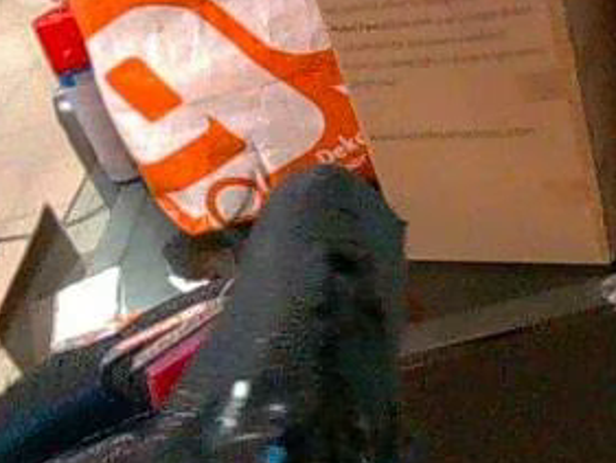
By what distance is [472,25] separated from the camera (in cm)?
52.1

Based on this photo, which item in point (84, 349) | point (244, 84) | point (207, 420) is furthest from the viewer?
point (244, 84)

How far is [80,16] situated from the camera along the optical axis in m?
0.730

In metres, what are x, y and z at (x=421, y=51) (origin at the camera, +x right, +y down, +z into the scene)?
(0.072, -0.115, 0.550)

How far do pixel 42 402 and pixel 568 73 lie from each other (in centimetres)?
44.1

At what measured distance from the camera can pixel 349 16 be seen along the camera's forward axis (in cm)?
56.4

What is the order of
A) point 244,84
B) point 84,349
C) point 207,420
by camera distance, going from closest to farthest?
point 207,420 → point 84,349 → point 244,84

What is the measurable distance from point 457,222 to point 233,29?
0.785 feet

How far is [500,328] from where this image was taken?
580 millimetres

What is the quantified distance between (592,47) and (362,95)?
0.159 meters

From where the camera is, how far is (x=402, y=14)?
542mm

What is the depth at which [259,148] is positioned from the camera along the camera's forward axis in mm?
742

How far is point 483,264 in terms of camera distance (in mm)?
632

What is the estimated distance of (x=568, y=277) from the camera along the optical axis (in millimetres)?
589

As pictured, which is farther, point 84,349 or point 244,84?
point 244,84

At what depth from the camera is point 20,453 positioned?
13.0cm

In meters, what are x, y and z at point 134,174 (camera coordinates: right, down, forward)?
(-0.169, -0.059, 0.903)

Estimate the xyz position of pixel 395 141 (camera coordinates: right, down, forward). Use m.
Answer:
(0.060, -0.062, 0.605)

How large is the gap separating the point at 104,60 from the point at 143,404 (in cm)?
66.3

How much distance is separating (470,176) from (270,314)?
1.740ft

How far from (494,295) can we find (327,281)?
547 mm

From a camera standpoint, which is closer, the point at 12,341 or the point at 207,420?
the point at 207,420
